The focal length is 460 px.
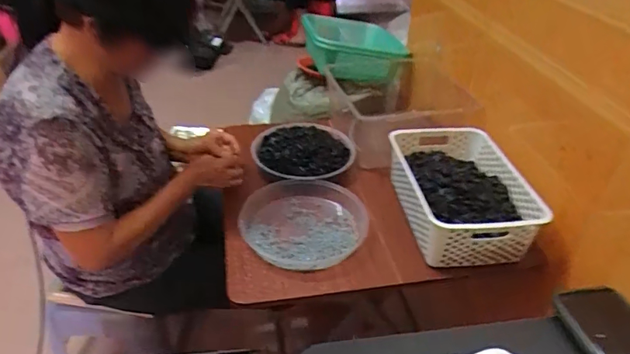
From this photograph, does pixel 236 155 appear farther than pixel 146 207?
Yes

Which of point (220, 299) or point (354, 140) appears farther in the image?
point (354, 140)

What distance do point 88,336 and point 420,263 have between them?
77.1 cm

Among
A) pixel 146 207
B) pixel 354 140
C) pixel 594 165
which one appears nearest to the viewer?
pixel 594 165

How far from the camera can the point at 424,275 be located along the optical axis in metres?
0.819

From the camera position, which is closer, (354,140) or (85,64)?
(85,64)

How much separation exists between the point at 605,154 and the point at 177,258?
2.739 ft

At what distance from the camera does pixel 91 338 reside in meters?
1.065

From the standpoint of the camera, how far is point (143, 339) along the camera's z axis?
3.372 feet

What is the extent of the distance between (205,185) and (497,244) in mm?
546

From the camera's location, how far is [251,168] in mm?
991

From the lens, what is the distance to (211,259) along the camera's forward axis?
40.52 inches

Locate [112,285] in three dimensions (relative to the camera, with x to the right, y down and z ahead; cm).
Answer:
(-39.6, 21.1, 90.7)

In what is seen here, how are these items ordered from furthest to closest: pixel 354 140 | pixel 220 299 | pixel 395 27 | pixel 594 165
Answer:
1. pixel 395 27
2. pixel 354 140
3. pixel 220 299
4. pixel 594 165

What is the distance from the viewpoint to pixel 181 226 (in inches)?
41.18

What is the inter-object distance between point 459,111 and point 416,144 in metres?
0.116

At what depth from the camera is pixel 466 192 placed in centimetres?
85.4

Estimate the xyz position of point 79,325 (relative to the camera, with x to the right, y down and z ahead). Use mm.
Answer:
(-522, 330, 1032)

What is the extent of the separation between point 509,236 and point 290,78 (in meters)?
0.926

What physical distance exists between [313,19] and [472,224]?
4.320 ft

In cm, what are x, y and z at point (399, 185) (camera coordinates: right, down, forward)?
(16.9, 1.8, 92.5)

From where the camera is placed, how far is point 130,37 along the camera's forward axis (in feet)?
2.601

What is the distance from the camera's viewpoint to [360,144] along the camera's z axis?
3.597 ft
